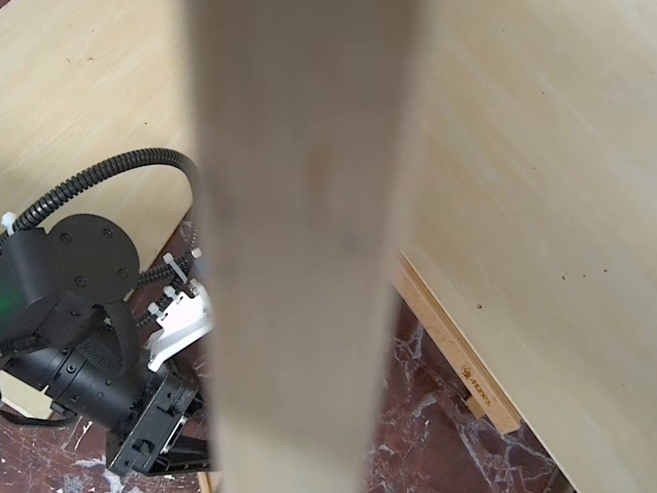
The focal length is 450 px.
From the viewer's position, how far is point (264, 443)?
0.311ft

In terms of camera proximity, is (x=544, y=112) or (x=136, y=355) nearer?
(x=136, y=355)

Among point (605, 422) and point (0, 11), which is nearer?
point (605, 422)

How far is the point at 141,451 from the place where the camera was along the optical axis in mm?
302

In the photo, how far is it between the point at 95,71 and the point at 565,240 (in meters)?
0.484

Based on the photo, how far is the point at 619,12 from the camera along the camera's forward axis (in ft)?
1.013

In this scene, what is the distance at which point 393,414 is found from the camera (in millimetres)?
472

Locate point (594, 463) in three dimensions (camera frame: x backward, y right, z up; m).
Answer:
(-0.430, 0.217, -0.164)

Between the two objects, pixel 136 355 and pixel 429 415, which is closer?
pixel 136 355

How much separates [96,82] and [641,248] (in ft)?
1.697

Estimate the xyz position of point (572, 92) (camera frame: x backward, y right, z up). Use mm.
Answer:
(-339, 173, 106)

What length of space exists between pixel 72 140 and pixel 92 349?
247 millimetres

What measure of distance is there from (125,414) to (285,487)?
25.8cm

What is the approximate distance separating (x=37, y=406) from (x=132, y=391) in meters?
0.142

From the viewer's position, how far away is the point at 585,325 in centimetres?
39.8

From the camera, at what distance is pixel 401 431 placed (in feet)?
1.542

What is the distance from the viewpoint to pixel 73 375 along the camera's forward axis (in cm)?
28.1

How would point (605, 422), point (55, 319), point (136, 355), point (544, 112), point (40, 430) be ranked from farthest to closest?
point (605, 422)
point (40, 430)
point (544, 112)
point (136, 355)
point (55, 319)

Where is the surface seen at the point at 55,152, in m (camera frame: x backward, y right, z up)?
(-0.417, -0.275, 0.087)

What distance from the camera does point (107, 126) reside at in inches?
17.52

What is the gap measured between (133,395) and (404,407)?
0.273 metres

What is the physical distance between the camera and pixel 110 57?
47.1 centimetres

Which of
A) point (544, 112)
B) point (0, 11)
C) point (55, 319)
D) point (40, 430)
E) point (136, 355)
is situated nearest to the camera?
point (55, 319)
